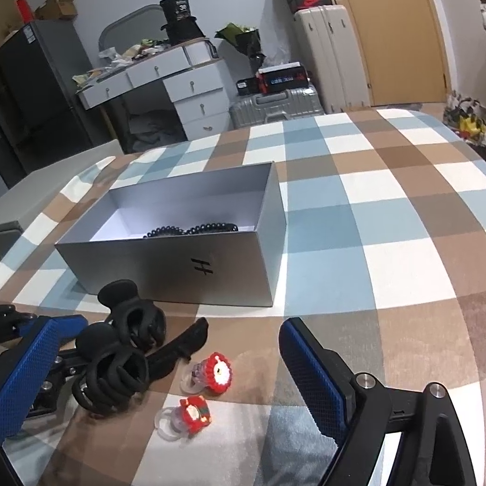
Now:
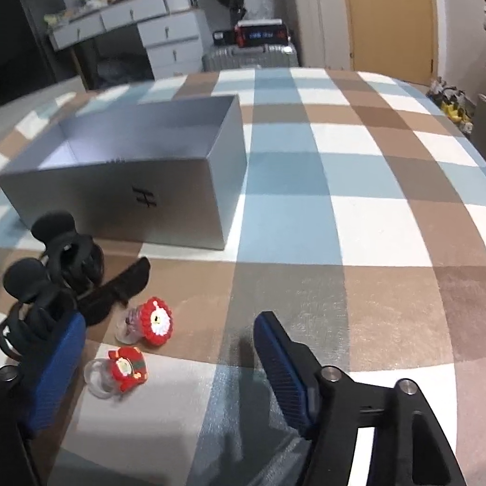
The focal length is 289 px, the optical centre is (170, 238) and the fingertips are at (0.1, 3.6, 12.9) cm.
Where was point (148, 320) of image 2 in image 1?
[212, 372]
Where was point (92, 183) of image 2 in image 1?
[151, 254]
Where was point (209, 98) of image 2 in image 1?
[249, 166]
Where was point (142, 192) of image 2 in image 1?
[200, 262]
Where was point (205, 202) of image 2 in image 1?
[255, 267]
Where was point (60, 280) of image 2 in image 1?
[129, 341]
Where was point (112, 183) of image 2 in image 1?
[170, 254]
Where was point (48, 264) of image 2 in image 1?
[115, 327]
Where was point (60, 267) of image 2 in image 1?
[127, 329]
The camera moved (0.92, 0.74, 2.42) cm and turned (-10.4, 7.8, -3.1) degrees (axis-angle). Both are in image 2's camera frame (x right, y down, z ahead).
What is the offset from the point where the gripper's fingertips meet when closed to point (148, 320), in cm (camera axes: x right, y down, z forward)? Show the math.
In image 1: (212, 372)
Lens distortion: too large to triangulate
Estimated depth ~ 13.2 cm
Right of the camera ~ -1.0 cm
Down from the camera ~ 3.9 cm
Offset = (right, down, depth) - fingertips = (-1.0, 3.9, 13.2) - (0.1, 3.6, 12.9) = (-1.1, 0.3, 0.3) cm
Between the fingers? yes
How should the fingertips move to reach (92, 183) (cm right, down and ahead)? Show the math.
In image 1: (151, 254)
Lens distortion: too large to triangulate
Estimated depth ~ 17.0 cm
Right of the camera ~ -4.8 cm
Down from the camera ~ -3.4 cm
Offset = (right, down, depth) - fingertips = (-4.8, -3.4, 17.0) - (0.1, 3.6, 12.9) = (-4.9, -7.0, 4.1) cm
Between the fingers? no
